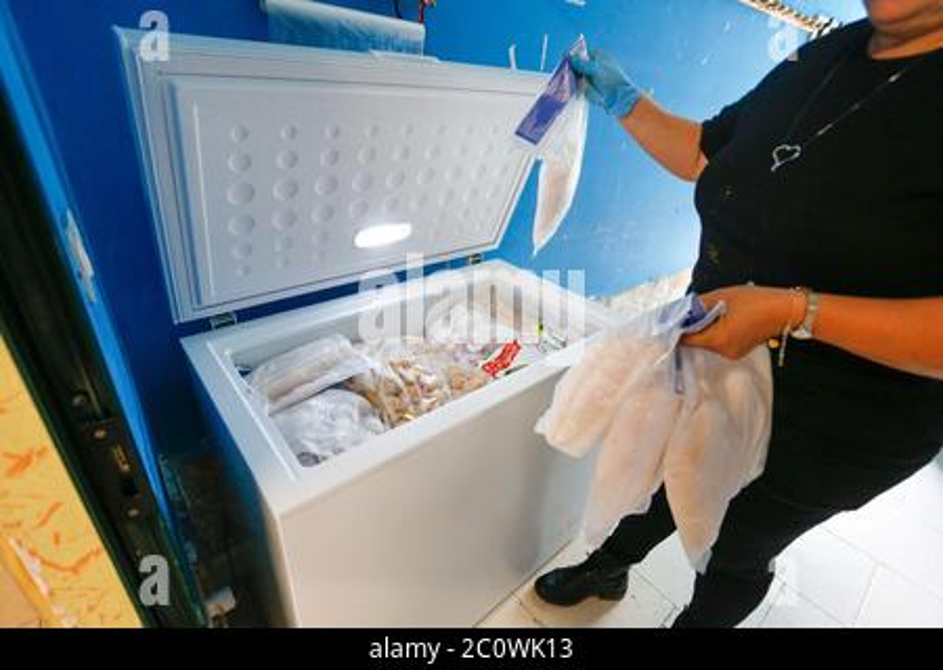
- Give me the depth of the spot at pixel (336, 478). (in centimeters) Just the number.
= 80.9
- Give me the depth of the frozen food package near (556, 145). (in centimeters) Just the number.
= 108.6
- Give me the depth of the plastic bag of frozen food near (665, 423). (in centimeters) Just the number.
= 87.3
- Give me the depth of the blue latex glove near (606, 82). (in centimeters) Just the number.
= 107.1
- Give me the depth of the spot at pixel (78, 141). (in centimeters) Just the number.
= 85.7
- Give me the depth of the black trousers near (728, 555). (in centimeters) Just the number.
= 102.8
